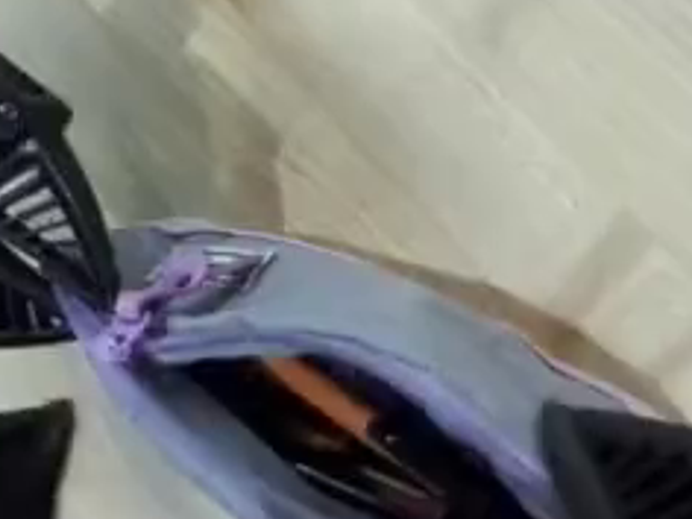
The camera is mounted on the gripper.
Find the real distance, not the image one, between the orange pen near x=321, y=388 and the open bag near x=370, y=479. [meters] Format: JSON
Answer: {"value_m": 0.028}
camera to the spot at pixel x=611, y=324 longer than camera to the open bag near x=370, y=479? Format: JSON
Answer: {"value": true}
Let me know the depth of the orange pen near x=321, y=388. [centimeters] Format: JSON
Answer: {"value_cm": 29.2}
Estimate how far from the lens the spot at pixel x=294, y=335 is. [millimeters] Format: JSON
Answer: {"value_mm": 275}
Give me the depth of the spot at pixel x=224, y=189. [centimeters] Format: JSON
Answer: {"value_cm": 40.1}
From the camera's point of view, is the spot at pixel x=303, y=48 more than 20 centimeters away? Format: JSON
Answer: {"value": true}
